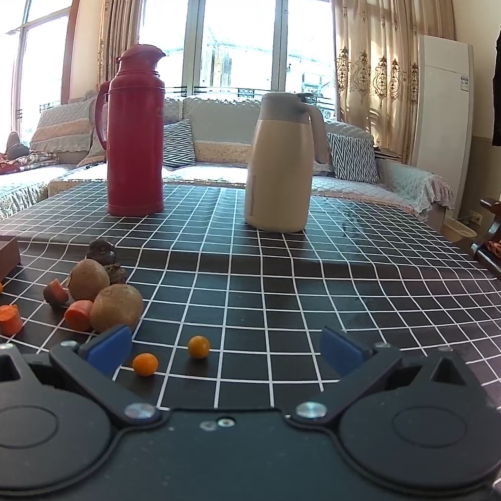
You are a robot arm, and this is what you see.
1. What's the minimum gripper opening that fits around the cream jug?
(a) 5 inches
(b) 2 inches
(c) 3 inches
(a)
2. Give me the depth of the cream jug.
(a) 9 inches
(b) 19 inches
(b)
3. What's the range from the camera to the small orange fruit @ (145, 364)?
(a) 15 inches
(b) 9 inches
(b)
